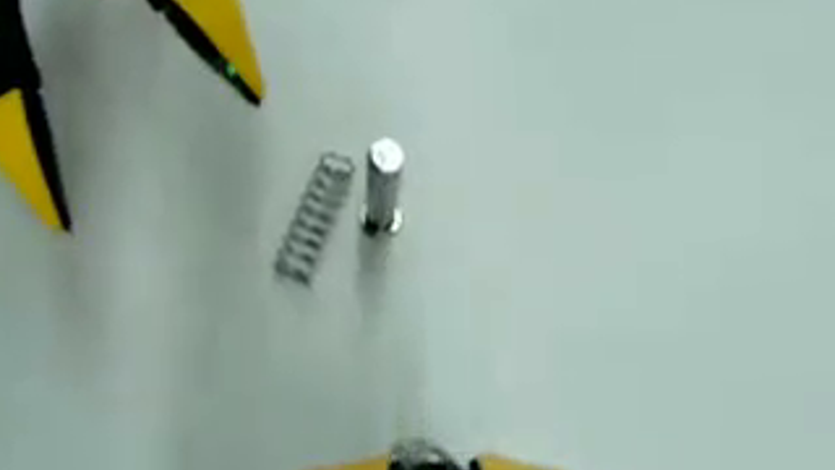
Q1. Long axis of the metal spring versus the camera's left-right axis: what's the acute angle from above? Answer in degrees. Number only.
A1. 71

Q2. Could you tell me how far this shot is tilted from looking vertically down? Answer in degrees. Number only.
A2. 20

